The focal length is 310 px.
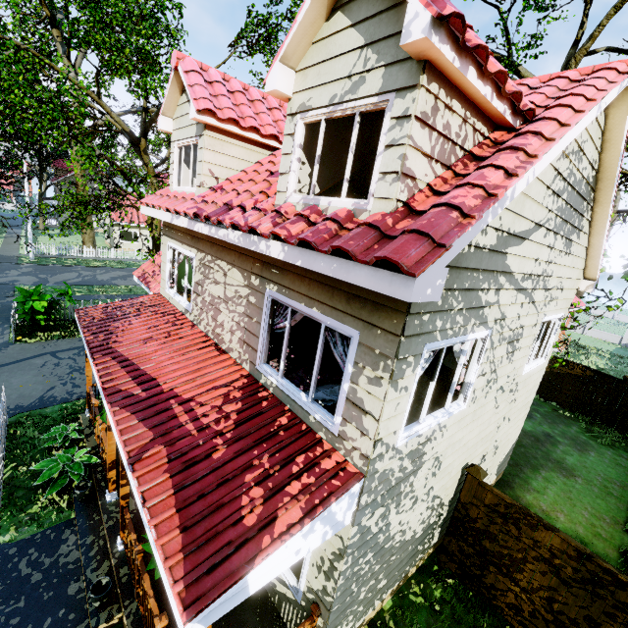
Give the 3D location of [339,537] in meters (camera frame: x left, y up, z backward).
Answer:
(-0.32, -2.86, -4.03)

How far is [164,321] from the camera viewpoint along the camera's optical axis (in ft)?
24.4

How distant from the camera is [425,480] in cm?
507

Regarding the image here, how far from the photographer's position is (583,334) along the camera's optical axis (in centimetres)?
3522

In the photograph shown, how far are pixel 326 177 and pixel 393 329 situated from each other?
2.99 meters

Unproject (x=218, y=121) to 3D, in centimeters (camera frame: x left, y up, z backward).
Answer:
(193, 388, -632)

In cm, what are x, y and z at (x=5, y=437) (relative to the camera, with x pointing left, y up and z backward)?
(782, -312, -795)

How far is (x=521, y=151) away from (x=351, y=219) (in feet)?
6.26

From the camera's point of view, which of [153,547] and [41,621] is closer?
[153,547]

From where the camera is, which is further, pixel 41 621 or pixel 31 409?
pixel 31 409

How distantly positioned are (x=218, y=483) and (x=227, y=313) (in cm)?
323

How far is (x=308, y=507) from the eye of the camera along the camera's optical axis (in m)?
3.27

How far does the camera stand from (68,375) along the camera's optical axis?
11250 mm

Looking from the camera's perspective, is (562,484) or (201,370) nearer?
(201,370)

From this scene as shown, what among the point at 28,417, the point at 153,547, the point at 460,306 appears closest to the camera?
the point at 153,547

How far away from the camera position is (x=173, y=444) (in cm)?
404

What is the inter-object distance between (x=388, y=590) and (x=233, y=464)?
4.39 meters

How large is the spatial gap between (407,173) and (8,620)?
8578 millimetres

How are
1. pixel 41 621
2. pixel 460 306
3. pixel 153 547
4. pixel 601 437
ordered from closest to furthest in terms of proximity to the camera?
1. pixel 153 547
2. pixel 460 306
3. pixel 41 621
4. pixel 601 437

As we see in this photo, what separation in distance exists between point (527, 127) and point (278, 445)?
4.90 metres

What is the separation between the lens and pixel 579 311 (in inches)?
328

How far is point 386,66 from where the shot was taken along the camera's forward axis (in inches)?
123

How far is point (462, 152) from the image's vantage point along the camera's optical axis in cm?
366
